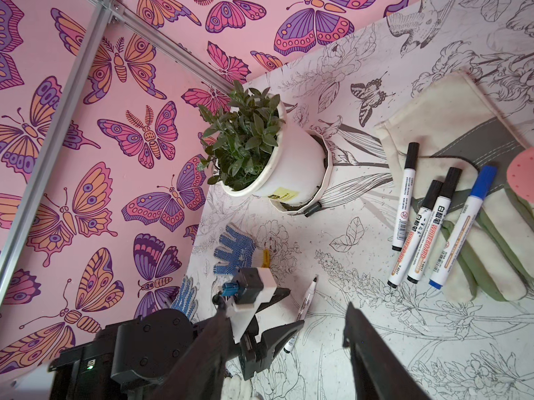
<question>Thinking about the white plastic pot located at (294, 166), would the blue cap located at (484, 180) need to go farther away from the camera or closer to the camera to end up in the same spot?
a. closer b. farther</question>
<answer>b</answer>
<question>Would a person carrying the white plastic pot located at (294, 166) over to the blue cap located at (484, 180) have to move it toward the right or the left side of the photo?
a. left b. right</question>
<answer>b</answer>
